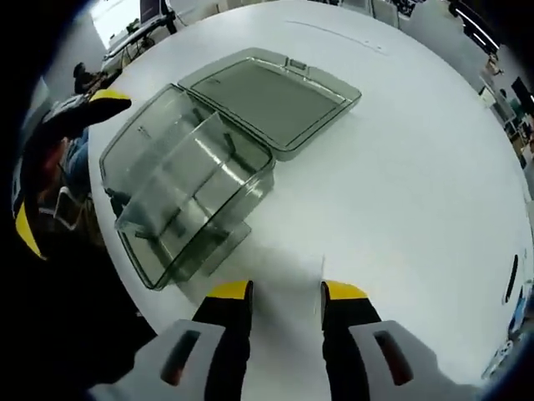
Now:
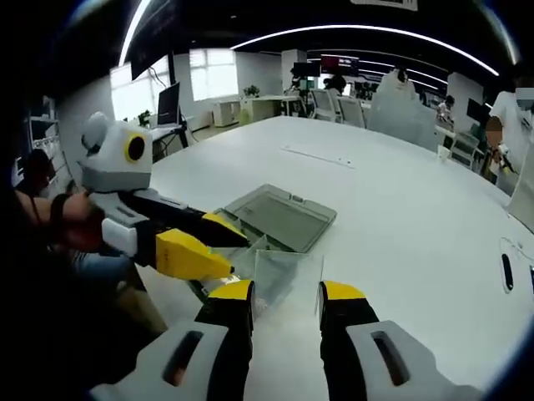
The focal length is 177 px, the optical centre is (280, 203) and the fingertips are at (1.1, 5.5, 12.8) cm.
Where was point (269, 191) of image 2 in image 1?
[254, 56]
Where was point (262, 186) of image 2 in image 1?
[245, 50]
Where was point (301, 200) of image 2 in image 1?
[303, 67]
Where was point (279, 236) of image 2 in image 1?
[255, 120]
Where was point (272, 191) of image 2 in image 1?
[259, 55]
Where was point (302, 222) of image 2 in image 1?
[301, 99]
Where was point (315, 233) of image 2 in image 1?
[318, 120]
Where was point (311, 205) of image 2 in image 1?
[320, 76]
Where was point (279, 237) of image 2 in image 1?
[254, 122]
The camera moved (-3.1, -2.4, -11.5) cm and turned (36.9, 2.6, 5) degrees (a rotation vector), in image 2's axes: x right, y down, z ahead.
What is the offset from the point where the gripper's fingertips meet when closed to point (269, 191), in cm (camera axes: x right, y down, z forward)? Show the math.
Same point in image 1: (254, 56)
Lens distortion: too large to triangulate
Depth ~ 36.7 cm
Right of the camera = (x - centre x) * depth / focal length = (269 - 280) * 36.7 / 177 = -2.3 cm
Down from the camera = (y - centre y) * depth / focal length = (191 - 203) * 36.7 / 177 = -2.5 cm
Offset = (right, down, depth) - fingertips = (-2.3, -2.5, 36.7) - (1.1, 5.5, 12.8) = (-3.4, -8.0, 23.9) cm
Between the fingers? no
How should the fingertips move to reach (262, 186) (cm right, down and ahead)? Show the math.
Same point in image 1: (245, 50)
Lens distortion: too large to triangulate
Depth ~ 36.7 cm
Right of the camera = (x - centre x) * depth / focal length = (262 - 280) * 36.7 / 177 = -3.7 cm
Down from the camera = (y - centre y) * depth / focal length = (186 - 203) * 36.7 / 177 = -3.5 cm
Offset = (right, down, depth) - fingertips = (-3.7, -3.5, 36.7) - (1.1, 5.5, 12.8) = (-4.8, -9.0, 23.9) cm
Between the fingers? no
